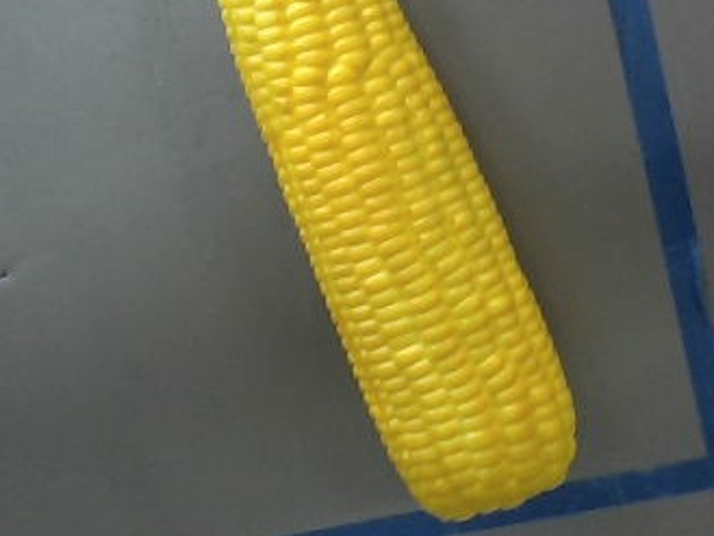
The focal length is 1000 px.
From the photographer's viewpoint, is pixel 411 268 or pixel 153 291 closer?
pixel 411 268

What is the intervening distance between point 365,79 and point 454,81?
45 millimetres

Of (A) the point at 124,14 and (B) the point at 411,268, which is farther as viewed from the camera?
(A) the point at 124,14

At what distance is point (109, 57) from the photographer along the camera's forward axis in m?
0.277

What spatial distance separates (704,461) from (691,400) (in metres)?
0.019

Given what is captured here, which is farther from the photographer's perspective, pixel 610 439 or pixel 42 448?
pixel 42 448

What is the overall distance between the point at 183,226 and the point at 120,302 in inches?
1.20

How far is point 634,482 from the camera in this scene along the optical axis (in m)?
0.288

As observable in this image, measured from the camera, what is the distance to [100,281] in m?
0.294

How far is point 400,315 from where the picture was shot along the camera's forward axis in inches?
9.31

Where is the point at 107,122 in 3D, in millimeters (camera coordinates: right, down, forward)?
(-70, -41, 282)

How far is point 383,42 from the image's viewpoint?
9.10 inches

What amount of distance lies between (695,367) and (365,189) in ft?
0.366

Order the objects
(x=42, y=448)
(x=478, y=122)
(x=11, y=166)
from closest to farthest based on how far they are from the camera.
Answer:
(x=478, y=122), (x=11, y=166), (x=42, y=448)

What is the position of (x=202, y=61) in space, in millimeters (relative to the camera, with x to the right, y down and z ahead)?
(-42, -57, 274)

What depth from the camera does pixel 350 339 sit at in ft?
0.815

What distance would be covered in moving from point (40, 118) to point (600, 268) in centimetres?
16.2

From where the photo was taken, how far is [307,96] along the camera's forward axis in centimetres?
23.0

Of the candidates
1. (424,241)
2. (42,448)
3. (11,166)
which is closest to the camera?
(424,241)

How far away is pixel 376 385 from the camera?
0.249 meters

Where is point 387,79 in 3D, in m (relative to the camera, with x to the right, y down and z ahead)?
(0.007, -0.044, 0.230)

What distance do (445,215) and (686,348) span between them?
88 mm

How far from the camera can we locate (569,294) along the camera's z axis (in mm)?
276
